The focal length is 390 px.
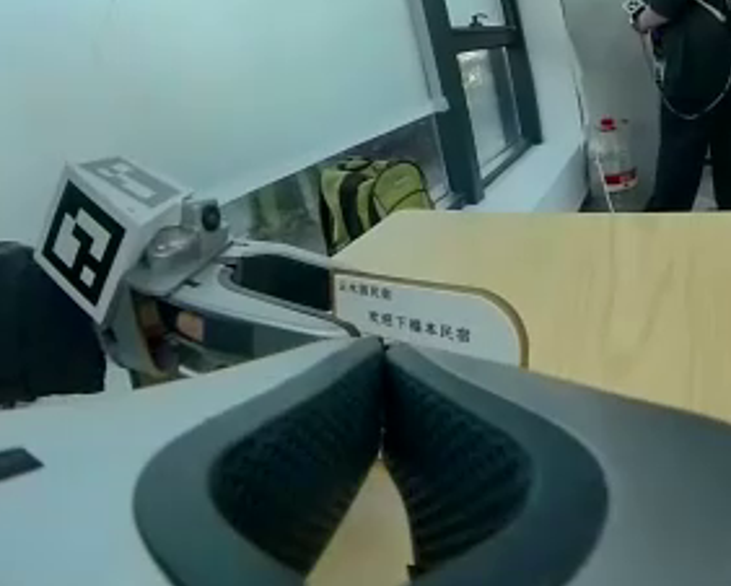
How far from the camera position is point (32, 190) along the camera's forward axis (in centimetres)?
57.7

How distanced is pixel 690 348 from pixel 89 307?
390 millimetres

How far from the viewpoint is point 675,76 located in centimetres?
105.6

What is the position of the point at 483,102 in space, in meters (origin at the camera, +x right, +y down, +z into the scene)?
(0.606, -0.935, 1.755)

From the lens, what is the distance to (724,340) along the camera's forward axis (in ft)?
0.774

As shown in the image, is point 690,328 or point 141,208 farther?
point 690,328

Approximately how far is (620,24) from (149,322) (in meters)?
2.247

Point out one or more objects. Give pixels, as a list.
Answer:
- stand (439, 330)

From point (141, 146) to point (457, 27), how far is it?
1.375 meters

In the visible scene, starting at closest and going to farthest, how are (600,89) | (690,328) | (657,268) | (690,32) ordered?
(690,328)
(657,268)
(690,32)
(600,89)

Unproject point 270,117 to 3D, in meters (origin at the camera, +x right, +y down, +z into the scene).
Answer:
(-0.246, -0.423, 0.898)

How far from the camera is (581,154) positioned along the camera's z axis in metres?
1.844

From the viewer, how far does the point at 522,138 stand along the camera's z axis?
2.046m

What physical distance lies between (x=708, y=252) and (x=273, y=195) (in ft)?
3.127

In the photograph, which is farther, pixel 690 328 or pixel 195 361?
pixel 690 328

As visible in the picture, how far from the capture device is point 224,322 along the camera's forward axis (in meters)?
0.197

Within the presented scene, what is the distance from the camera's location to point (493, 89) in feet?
6.065

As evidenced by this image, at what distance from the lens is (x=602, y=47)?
152.0 centimetres
